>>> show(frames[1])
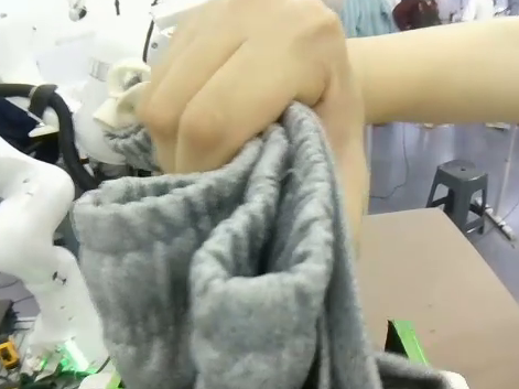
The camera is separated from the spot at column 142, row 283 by 8 cm.
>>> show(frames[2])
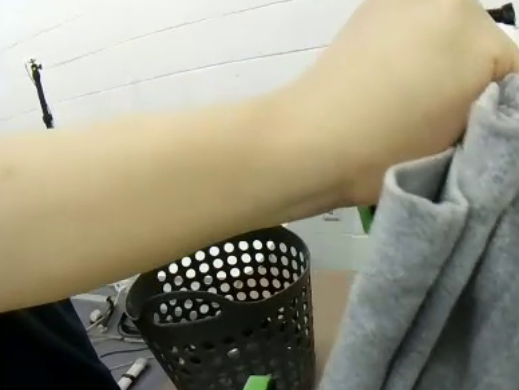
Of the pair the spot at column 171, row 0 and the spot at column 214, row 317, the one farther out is the spot at column 171, row 0.
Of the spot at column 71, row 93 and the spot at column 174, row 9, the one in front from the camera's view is the spot at column 174, row 9.
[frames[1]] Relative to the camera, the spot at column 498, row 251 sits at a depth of 207 cm.
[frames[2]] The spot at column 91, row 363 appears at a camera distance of 64 cm.
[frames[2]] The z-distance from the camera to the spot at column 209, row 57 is 191 cm.
